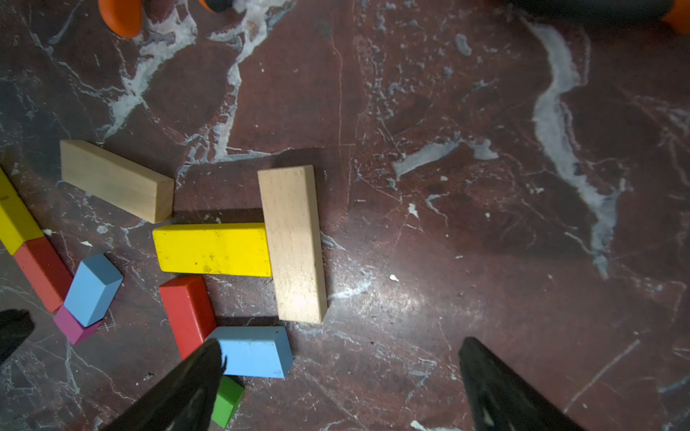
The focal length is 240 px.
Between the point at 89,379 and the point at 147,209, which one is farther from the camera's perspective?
the point at 89,379

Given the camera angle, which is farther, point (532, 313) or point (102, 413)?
point (102, 413)

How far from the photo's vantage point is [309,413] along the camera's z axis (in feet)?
0.615

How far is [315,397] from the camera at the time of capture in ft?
0.598

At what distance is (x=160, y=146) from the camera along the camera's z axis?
0.171 metres

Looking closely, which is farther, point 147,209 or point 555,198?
point 147,209

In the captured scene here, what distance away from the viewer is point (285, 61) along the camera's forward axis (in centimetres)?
13.5

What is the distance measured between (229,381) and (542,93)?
0.271m

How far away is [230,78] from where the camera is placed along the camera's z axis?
14.6 centimetres

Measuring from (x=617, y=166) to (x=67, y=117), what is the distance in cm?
35.0

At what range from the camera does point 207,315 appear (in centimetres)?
18.5

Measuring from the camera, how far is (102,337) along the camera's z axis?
23.9 cm

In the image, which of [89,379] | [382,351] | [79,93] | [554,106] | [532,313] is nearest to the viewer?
[554,106]

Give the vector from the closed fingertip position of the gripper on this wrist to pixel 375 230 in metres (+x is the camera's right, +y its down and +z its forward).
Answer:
(0.021, -0.040, 0.047)

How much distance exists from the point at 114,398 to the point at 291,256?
0.287 meters

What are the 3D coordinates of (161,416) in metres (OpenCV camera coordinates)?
(-0.048, 0.051, 0.065)

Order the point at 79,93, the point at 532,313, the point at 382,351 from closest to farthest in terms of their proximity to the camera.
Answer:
the point at 532,313 < the point at 382,351 < the point at 79,93

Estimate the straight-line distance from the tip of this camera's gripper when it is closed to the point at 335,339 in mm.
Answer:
79

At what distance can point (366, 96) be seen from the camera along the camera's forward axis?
12.8 cm

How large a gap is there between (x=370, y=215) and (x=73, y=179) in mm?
222

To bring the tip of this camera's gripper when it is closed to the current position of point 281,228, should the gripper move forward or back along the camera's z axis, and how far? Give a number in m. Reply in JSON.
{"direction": "forward", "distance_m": 0.047}

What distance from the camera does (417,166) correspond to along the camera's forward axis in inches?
5.08

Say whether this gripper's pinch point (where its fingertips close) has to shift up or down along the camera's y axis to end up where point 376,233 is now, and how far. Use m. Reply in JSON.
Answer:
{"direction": "up", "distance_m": 0.038}

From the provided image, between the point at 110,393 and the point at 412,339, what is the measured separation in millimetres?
326

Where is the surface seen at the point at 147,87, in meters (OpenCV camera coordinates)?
(-0.130, -0.078, 0.163)

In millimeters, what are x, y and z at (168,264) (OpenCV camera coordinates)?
(-122, 35, 173)

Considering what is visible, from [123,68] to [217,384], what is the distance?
19.7 cm
